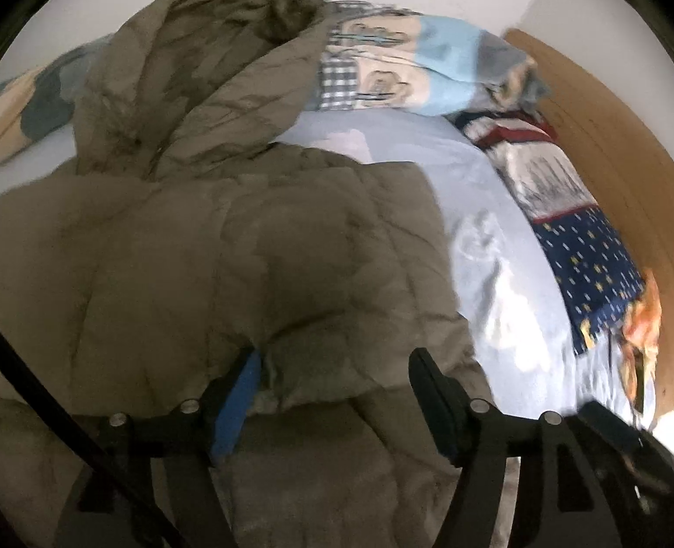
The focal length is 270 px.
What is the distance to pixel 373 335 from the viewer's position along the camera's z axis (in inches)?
6.86

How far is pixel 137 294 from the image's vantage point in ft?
0.45

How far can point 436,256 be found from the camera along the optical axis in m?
0.22

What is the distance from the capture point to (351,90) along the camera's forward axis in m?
0.35

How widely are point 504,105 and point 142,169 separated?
0.66 metres

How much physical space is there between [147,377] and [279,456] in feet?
0.30

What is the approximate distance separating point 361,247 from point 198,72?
0.991ft

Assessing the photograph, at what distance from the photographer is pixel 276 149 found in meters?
0.28

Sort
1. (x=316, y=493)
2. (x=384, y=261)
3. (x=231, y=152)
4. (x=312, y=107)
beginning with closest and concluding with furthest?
(x=316, y=493) → (x=384, y=261) → (x=231, y=152) → (x=312, y=107)

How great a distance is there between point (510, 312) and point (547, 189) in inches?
14.30

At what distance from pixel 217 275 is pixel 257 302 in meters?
0.03

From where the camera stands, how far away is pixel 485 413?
6.7cm

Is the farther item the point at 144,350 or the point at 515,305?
the point at 515,305

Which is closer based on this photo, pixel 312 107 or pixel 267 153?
pixel 267 153

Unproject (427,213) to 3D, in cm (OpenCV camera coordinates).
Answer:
(8.5, -5.7, 23.7)

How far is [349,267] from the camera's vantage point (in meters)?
0.19

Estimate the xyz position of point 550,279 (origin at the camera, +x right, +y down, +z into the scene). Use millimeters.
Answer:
(384, 7, 369)

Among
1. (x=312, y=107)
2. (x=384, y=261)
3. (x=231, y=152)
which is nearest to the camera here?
(x=384, y=261)

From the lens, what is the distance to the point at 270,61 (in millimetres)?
199

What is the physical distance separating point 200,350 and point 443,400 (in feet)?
0.43

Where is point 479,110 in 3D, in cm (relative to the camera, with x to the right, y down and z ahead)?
(31.1, -35.9, 44.5)

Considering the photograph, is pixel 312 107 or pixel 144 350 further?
pixel 312 107

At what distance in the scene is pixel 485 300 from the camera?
0.28m
